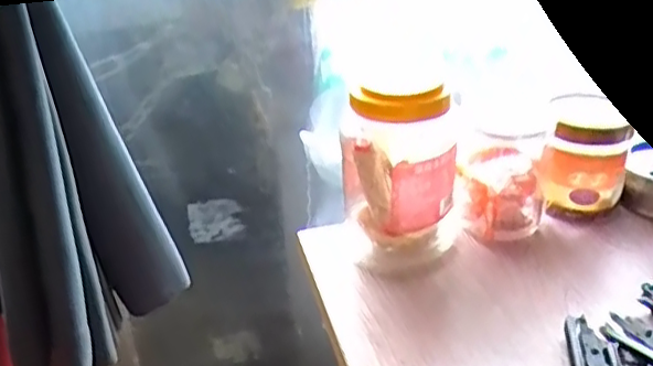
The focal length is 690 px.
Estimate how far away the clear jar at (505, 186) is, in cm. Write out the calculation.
Opposite edges: (501, 135), (500, 241)
True size ≈ 10.2 cm
Size in pixels = √((501 − 500)² + (241 − 135)²) = 106 px
Distance from the camera = focal length × true size / size in pixels = 690 × 10.2 / 106 = 66.4 cm
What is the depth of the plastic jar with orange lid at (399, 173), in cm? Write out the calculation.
Opposite edges: (363, 101), (367, 269)
True size ≈ 14.6 cm
Size in pixels = √((367 − 363)² + (269 − 101)²) = 168 px
Distance from the camera = focal length × true size / size in pixels = 690 × 14.6 / 168 = 60.0 cm
